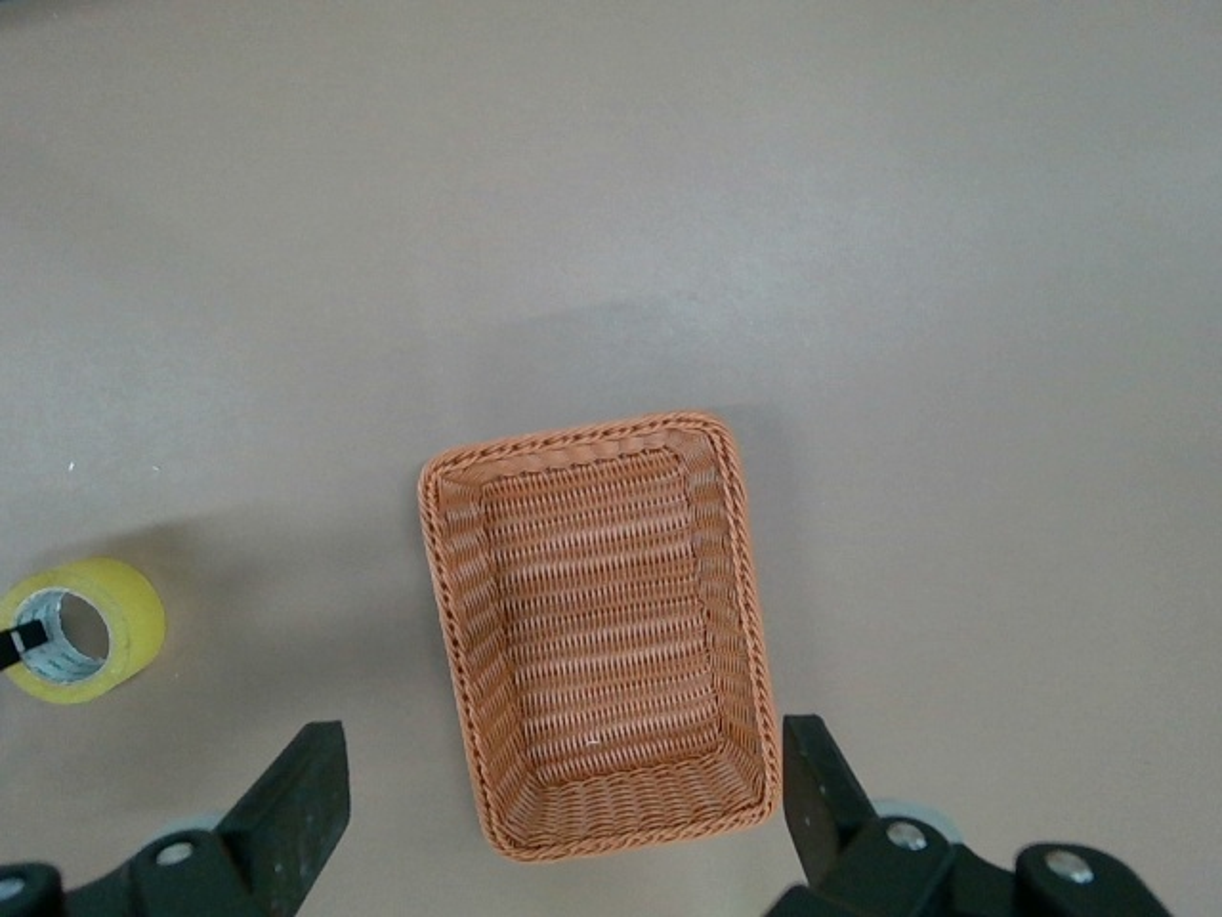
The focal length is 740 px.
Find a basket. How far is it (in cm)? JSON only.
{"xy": [592, 545], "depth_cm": 61.9}
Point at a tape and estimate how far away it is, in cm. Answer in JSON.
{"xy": [58, 669], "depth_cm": 60.5}
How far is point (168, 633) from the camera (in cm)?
63.5
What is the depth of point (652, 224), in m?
0.595
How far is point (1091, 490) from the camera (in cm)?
61.7
